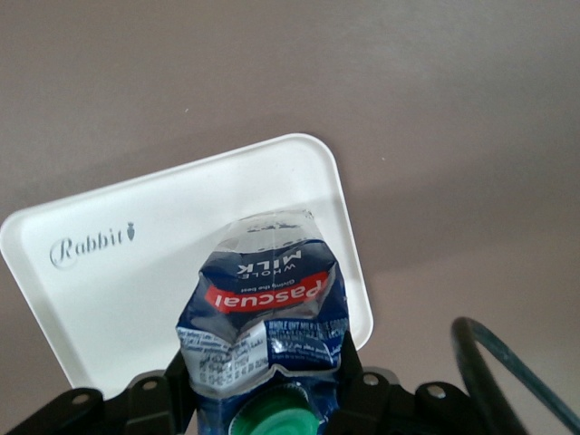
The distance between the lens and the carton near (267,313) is 127 mm.
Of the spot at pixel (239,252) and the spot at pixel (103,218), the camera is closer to the spot at pixel (239,252).
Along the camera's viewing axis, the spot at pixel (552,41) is 284 mm out.
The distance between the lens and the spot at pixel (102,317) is 329 mm.
